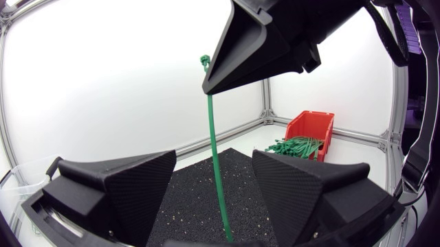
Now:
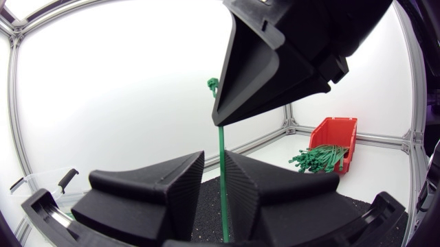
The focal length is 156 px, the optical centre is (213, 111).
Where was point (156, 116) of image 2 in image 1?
[138, 102]
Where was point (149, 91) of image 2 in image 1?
[132, 78]
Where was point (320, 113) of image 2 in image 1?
[297, 106]
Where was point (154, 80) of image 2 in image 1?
[137, 67]
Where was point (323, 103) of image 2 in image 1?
[301, 96]
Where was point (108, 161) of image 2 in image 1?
[91, 148]
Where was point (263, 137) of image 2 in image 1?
[241, 126]
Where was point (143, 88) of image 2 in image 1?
[126, 75]
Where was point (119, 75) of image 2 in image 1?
[104, 61]
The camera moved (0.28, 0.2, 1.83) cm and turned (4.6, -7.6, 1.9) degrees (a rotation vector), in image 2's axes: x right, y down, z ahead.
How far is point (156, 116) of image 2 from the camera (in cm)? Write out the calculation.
Same point in image 1: (138, 102)
Lens distortion: too large to triangulate
Estimated depth ≈ 53.3 cm
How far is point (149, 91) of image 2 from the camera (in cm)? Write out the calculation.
Same point in image 1: (132, 78)
Lens distortion: too large to triangulate
Estimated depth ≈ 51.9 cm
